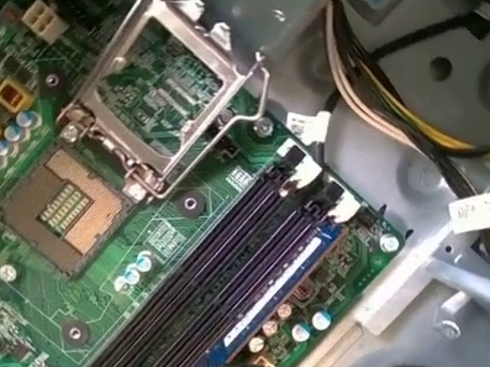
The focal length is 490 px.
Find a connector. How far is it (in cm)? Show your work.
Position in the image: (40, 19)
Opposite edges: (33, 32), (54, 11)
Apparent span = √((54 − 33)² + (32 − 11)²) = 30 px
Real span ≈ 1.1 cm
Depth = focal length × real span ÷ apparent span = 490 × 1.1 ÷ 30 = 18.0 cm
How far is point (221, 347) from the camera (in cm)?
20.0
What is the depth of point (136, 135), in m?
0.199
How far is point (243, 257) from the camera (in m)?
0.201
